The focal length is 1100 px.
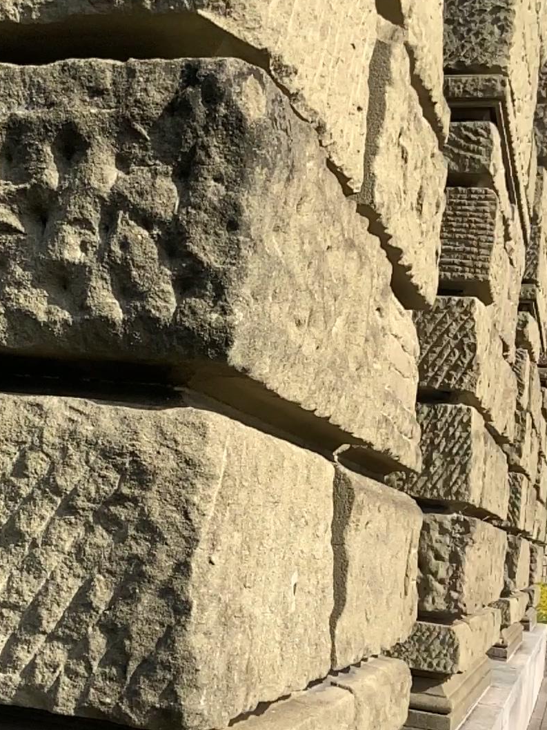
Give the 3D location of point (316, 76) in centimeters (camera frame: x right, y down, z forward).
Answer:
(8, -53, 207)

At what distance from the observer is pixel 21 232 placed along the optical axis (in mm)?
1625

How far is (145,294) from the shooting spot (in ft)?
5.11

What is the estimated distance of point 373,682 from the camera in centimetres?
272

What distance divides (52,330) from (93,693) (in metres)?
0.51

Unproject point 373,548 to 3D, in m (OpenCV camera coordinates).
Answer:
(0.25, 0.46, 2.79)

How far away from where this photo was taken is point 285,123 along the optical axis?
174cm

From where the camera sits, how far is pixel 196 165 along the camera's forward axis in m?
1.58

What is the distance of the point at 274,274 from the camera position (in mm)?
1745

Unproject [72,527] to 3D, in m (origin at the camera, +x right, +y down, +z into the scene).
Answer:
(-0.28, 0.23, 1.53)

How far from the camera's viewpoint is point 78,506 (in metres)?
1.53

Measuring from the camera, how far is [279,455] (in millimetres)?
1892

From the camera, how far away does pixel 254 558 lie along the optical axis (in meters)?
1.77
